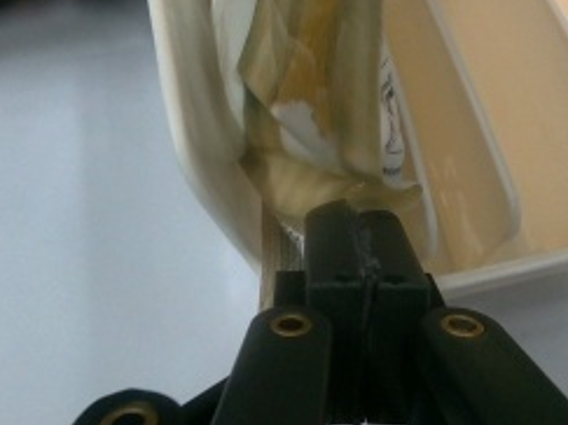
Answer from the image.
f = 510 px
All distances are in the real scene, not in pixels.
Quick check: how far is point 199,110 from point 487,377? 2.7 in
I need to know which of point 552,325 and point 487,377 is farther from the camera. point 552,325
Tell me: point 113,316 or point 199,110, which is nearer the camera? point 199,110
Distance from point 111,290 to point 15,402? 1.8 in
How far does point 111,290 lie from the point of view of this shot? 6.9 in
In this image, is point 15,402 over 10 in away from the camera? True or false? false
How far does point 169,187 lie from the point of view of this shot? 7.4 in
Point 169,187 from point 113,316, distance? 2.0 in
